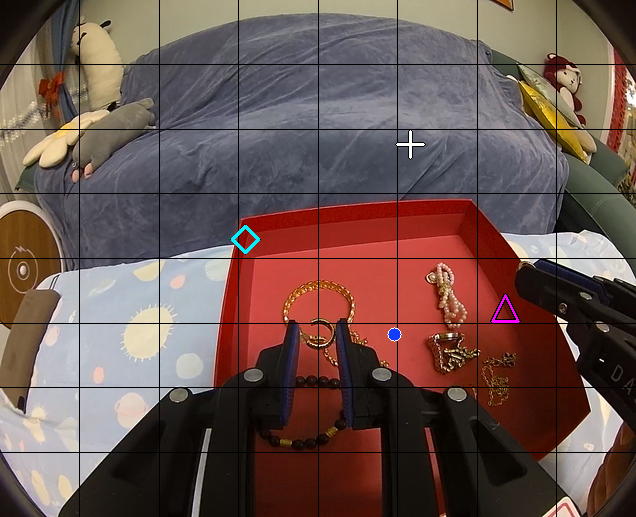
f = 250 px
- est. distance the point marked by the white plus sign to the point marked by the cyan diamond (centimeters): 56.9
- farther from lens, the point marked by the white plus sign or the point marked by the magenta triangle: point marked by the white plus sign
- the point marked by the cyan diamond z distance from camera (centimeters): 22.0
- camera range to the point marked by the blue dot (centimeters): 18.5
